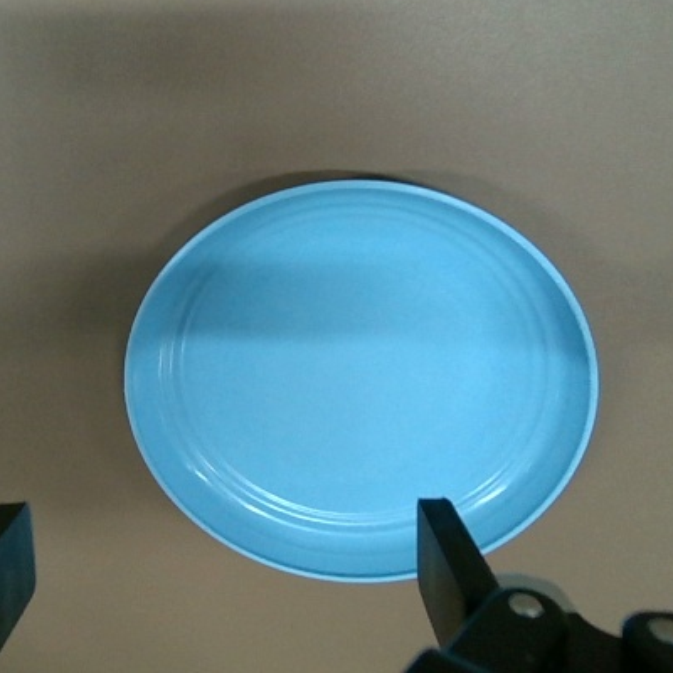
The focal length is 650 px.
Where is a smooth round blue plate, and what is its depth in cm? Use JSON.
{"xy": [365, 396], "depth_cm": 29.2}
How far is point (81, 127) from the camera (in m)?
0.26
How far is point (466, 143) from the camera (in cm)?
25.0
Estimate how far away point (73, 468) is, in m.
0.33
